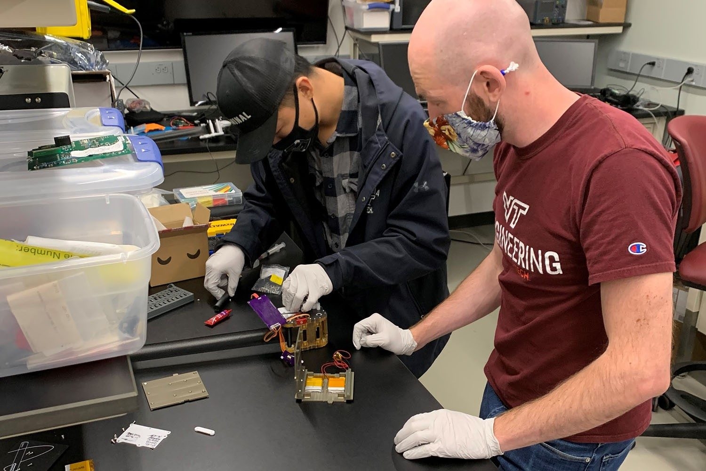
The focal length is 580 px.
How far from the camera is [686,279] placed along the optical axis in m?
2.02

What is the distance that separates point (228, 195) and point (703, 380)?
7.05ft

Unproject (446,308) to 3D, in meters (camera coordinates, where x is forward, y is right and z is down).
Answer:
(1.33, 0.21, 0.17)

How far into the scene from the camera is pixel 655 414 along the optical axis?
2.30m

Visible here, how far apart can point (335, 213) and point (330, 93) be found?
0.30 metres

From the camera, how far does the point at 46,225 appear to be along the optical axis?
3.17 feet

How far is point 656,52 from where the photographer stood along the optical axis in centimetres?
338

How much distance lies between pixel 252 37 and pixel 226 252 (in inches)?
79.2

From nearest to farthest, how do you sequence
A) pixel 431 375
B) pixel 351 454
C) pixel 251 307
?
pixel 351 454, pixel 251 307, pixel 431 375

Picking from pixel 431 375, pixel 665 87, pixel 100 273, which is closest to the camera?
pixel 100 273

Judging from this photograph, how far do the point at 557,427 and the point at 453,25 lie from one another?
0.68m

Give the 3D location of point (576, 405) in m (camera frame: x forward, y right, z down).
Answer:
(0.90, 0.34, 0.26)

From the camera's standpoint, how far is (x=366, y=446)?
96 centimetres

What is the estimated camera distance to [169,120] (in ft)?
10.1

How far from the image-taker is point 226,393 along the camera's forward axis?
110 centimetres

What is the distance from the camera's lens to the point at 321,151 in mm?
1507

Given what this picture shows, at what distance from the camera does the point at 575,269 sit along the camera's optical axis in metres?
0.94

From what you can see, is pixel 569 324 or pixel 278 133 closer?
pixel 569 324

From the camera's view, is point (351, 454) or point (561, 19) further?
point (561, 19)

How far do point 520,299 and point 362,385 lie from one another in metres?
0.34

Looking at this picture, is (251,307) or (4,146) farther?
(251,307)

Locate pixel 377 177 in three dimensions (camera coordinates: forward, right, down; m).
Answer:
(1.38, 0.06, -0.14)

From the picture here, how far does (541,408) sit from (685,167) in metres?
1.51
